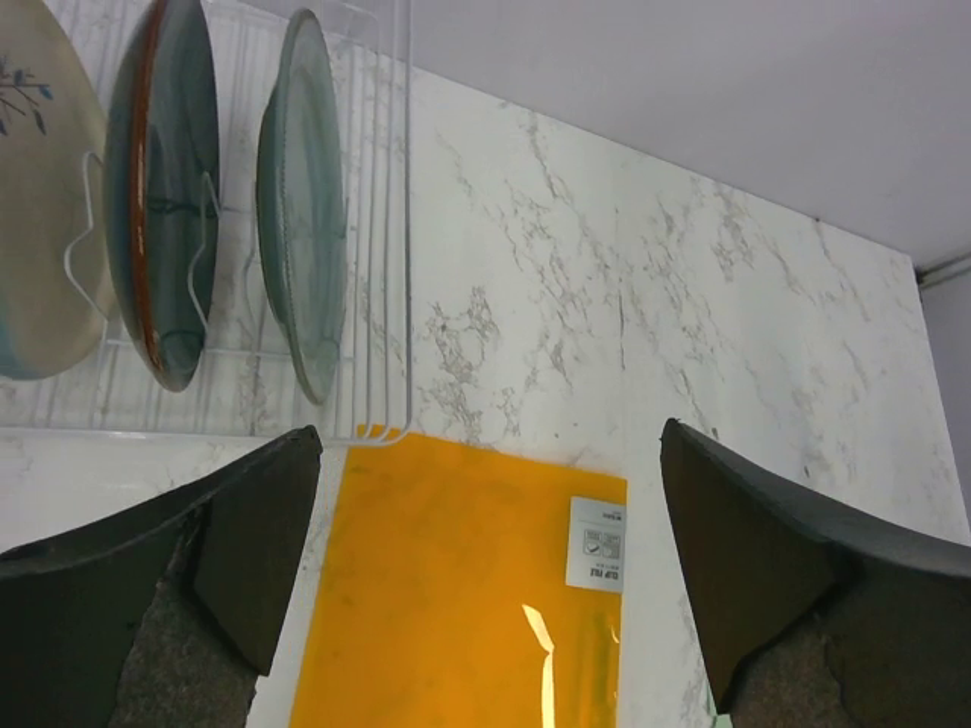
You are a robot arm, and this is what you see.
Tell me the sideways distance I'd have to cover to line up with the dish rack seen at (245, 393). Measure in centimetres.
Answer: 17.6 centimetres left.
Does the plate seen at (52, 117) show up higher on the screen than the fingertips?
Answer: Yes.
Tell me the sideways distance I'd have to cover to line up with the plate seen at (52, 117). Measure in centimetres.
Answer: 23.7 centimetres left.
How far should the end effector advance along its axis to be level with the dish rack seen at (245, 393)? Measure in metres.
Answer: 0.175 metres.
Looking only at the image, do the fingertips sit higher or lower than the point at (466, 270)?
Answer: Lower.
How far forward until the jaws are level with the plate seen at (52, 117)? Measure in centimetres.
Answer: 22.6 centimetres.
